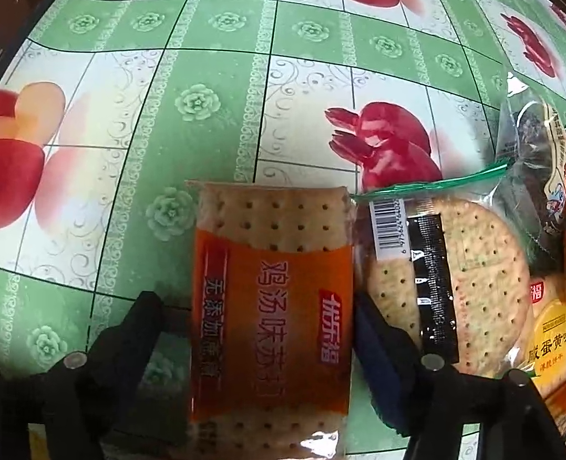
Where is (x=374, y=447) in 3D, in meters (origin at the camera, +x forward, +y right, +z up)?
(0.112, 0.041, -0.093)

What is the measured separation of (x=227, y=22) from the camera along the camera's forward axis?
0.535ft

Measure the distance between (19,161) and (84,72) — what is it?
0.063 meters

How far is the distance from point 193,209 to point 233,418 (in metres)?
0.083

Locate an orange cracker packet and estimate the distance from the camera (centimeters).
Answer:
(273, 315), 10.3 centimeters

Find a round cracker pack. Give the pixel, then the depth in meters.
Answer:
[455, 278], 0.111 meters

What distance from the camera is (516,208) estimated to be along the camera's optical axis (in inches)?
5.14

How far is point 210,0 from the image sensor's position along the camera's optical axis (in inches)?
6.63

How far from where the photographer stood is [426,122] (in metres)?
0.160

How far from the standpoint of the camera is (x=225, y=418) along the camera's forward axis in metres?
0.093

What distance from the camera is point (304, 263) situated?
109 mm

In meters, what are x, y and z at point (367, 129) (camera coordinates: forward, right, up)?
(0.152, 0.043, 0.050)

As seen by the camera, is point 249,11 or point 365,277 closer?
point 365,277

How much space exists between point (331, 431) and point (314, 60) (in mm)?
175

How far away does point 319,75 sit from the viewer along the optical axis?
0.519 ft

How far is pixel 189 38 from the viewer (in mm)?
156

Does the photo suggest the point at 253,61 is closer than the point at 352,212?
No

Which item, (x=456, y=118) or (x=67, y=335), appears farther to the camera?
(x=456, y=118)

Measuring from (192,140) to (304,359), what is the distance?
0.103 metres
